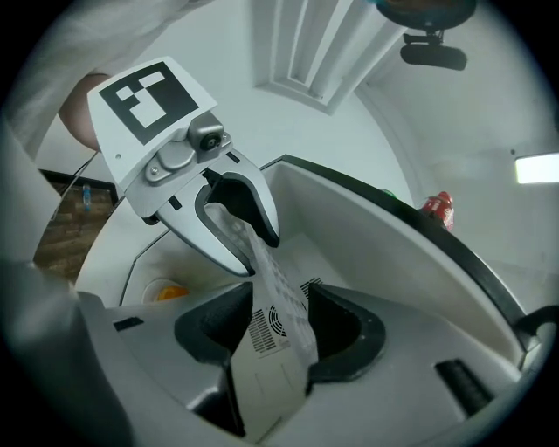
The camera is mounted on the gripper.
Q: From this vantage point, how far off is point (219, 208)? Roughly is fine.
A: Point (219, 208) sits about 25 centimeters away.
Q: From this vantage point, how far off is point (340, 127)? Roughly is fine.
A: Point (340, 127) sits about 86 centimeters away.
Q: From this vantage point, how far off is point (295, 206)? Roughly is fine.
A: Point (295, 206) sits about 30 centimeters away.
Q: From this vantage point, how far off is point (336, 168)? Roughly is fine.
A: Point (336, 168) sits about 84 centimeters away.
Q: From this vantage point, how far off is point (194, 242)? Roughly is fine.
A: Point (194, 242) sits about 11 centimeters away.
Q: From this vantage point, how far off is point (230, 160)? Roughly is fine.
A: Point (230, 160) sits about 13 centimeters away.
